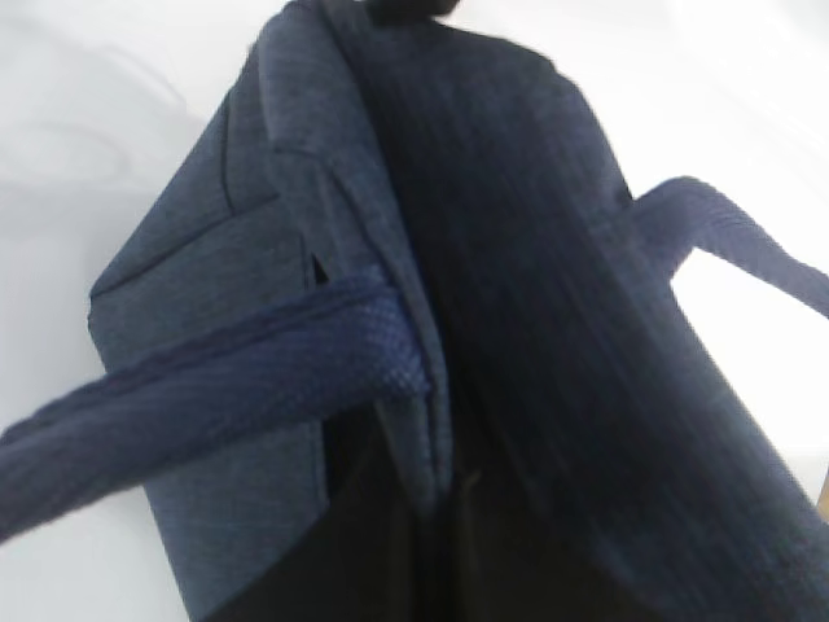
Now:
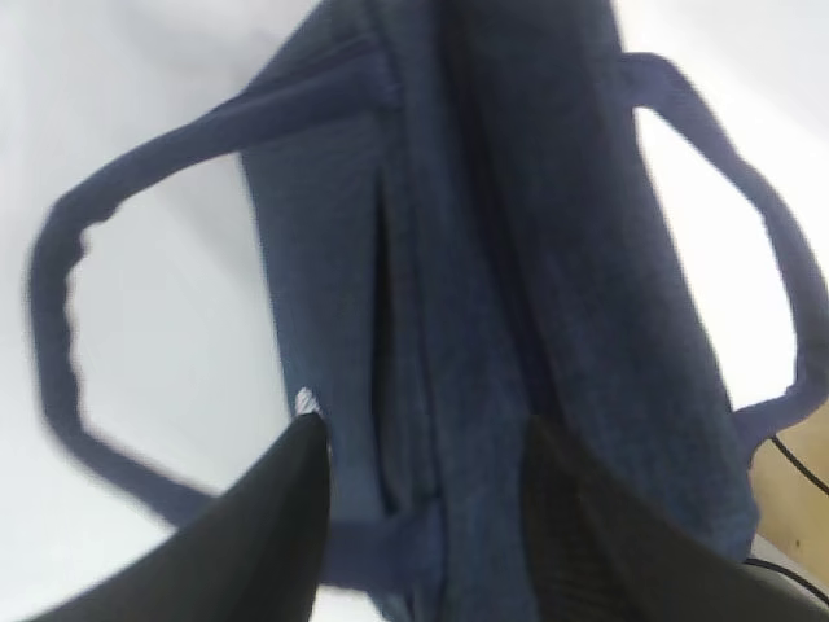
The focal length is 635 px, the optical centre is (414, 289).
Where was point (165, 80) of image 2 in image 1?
[15, 262]
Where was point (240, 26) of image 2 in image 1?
[110, 169]
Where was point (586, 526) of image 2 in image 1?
on the gripper
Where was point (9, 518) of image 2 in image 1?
out of view
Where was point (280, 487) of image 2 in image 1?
on the gripper
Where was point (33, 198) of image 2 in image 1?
out of view
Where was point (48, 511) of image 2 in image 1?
out of view
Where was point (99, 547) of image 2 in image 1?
out of view
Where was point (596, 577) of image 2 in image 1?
on the gripper
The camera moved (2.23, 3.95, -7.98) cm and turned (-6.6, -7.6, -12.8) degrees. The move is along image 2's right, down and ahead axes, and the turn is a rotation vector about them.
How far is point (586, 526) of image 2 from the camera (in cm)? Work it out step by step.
Match in image 1: it moves with the camera, so can't triangulate
Depth ≈ 8.0 cm
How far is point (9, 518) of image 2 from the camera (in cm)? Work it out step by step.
Match in image 1: out of view, so can't triangulate
Depth ≈ 31.2 cm
